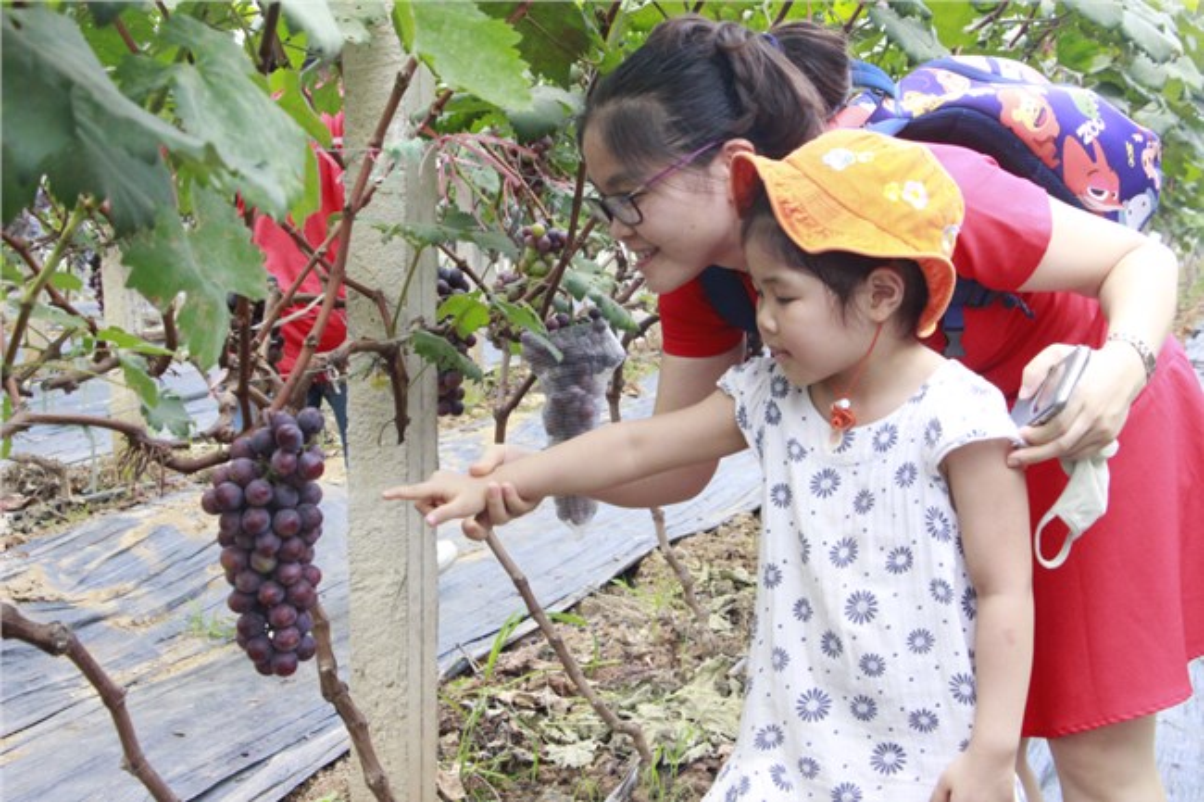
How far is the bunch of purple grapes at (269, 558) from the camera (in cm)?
128.5
